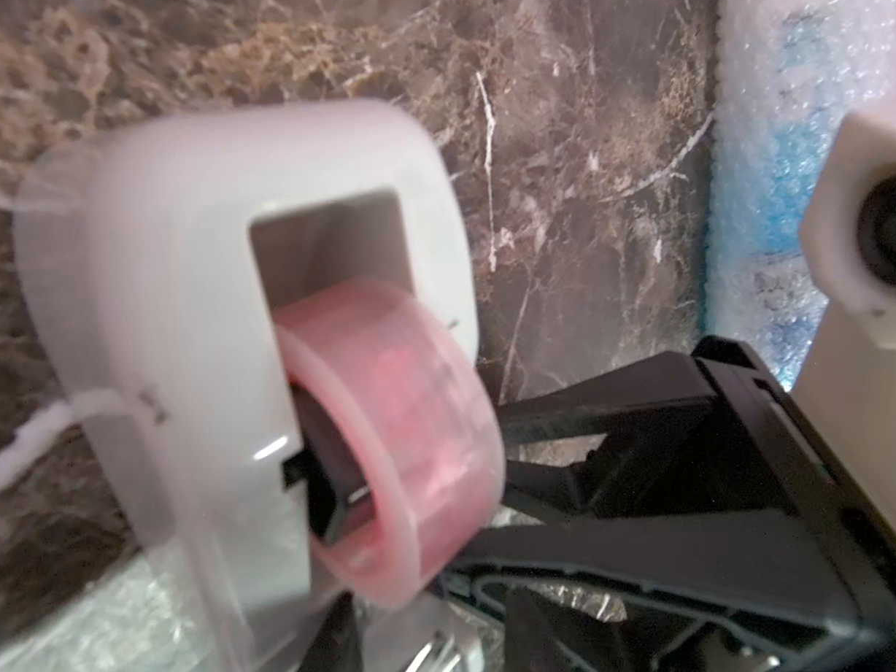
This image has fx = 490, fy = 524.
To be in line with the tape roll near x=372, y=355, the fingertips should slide 0.8 cm left.
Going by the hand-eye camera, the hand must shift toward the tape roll up.
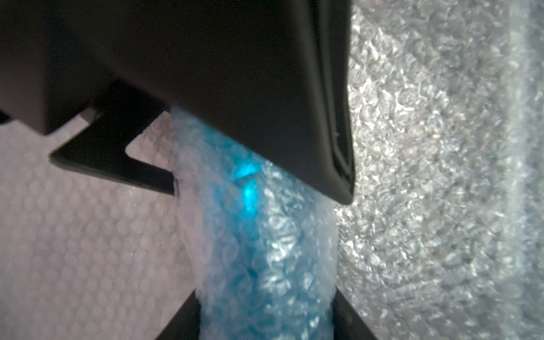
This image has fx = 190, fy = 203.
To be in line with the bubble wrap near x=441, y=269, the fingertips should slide 9.6 cm right.
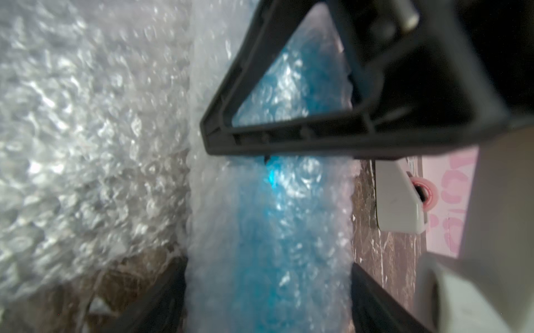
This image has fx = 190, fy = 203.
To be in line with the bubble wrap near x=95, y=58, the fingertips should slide 7.5 cm left.
